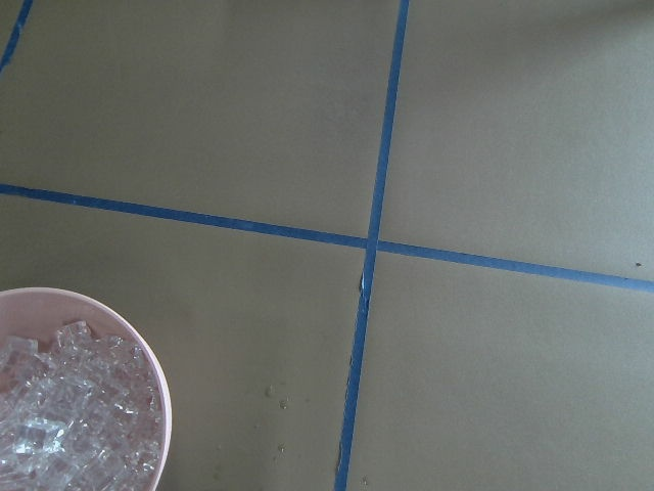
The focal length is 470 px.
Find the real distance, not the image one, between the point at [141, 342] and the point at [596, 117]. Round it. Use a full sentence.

The point at [596, 117] lies at a distance from the point at [141, 342] of about 19in.

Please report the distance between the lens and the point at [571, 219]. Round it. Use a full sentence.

The distance from the camera to the point at [571, 219] comes out to 18in.

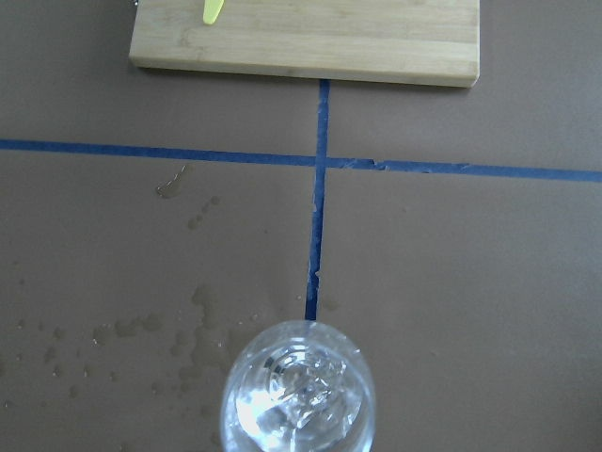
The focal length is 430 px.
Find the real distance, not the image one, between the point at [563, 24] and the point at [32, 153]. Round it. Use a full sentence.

The point at [32, 153] lies at a distance from the point at [563, 24] of about 21in.

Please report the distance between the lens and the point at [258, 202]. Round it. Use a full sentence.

The distance from the camera to the point at [258, 202] comes out to 16in.

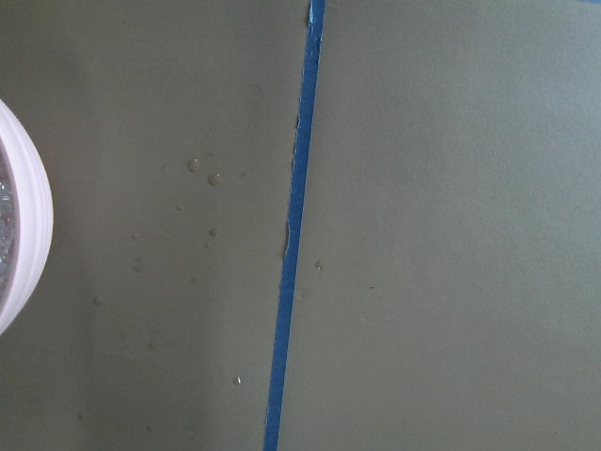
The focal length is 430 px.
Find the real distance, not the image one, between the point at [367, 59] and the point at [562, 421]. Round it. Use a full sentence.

The point at [562, 421] lies at a distance from the point at [367, 59] of about 12in.

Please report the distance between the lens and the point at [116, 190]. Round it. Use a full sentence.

The distance from the camera to the point at [116, 190] comes out to 12in.

